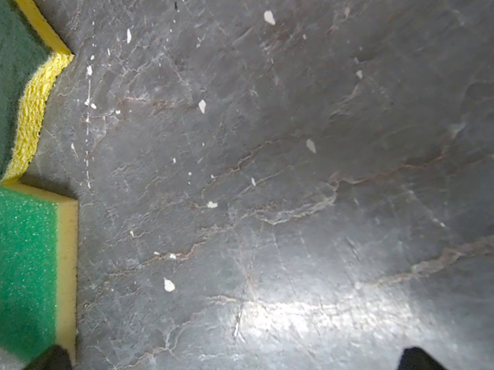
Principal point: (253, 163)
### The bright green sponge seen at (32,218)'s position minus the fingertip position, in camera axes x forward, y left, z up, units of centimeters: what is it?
(12.2, 12.9, 2.2)

